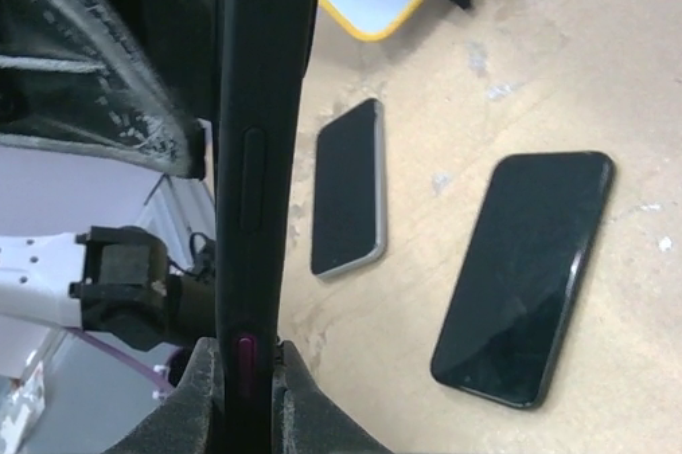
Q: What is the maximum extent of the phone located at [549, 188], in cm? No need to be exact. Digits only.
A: 14
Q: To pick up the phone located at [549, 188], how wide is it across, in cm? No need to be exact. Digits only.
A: 7
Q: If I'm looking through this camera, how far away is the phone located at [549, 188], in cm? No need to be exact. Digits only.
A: 33
